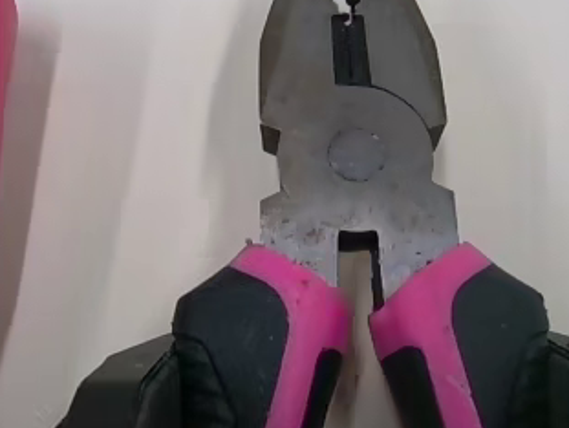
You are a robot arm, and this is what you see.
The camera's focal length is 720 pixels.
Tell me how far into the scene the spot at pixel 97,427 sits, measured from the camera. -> roughly 6.9 cm
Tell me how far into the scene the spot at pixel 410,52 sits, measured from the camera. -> roughly 11.1 cm
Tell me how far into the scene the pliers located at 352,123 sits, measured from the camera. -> roughly 10.3 cm
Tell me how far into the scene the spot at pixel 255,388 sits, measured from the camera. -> roughly 8.2 cm
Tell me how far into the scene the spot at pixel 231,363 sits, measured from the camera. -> roughly 8.5 cm
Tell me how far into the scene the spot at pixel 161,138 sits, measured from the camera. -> roughly 12.7 cm
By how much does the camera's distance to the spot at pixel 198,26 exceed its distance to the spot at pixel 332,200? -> roughly 3.8 cm
